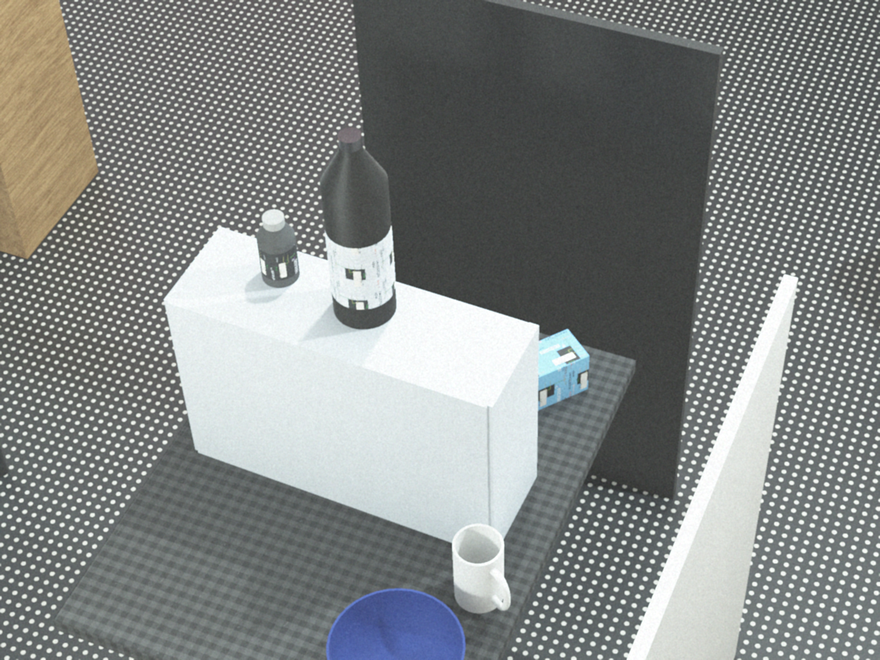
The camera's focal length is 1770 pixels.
From the camera's point of view, is the bottle at (358, 235) more than 2.9 m away? Reply YES or NO.

NO.

I'd like the distance from the camera to the mug at (479, 569).

About 2.41 m.

Compare the spot at (873, 324) with the spot at (567, 284): which one is closer to the camera?

That's the spot at (567, 284).

Can you tell how far the spot at (565, 501) is from the camera?

It's roughly 2.62 m from the lens.

I need to know which of the spot at (375, 609) and the spot at (576, 138) is farther from the camera.

The spot at (576, 138) is deeper.

